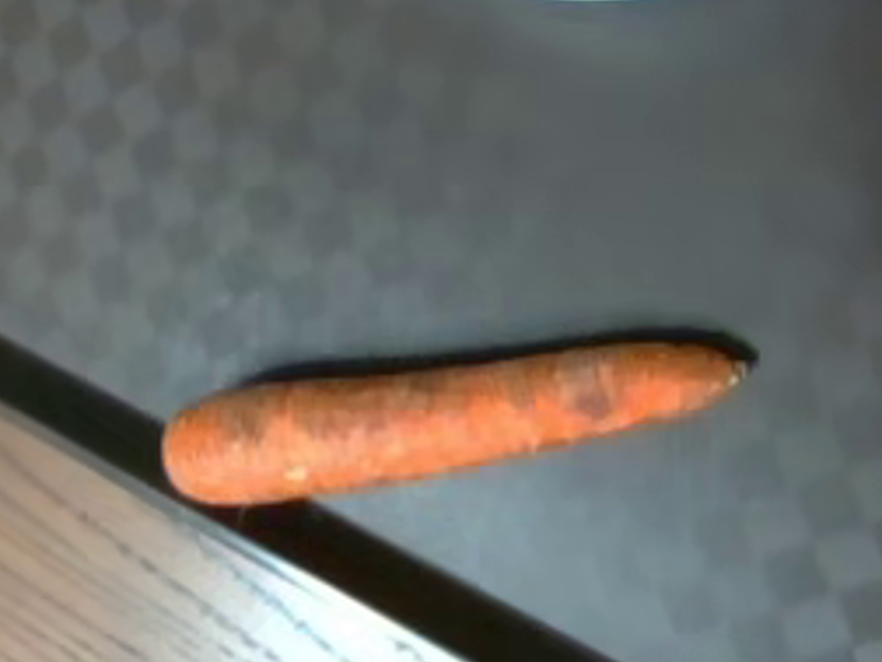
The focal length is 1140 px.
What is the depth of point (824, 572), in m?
0.249
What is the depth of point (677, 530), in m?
0.259
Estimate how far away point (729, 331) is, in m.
0.252
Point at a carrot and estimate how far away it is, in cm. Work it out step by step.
Pixel: (288, 439)
Opposite edges: (162, 456), (728, 385)
Size in the image = √((728 - 162)² + (456 - 385)²) = 570 px
Physical size ≈ 13.1 cm
Distance from the camera = focal length · physical size / size in the image = 1140 · 13.1 / 570 = 26.2 cm
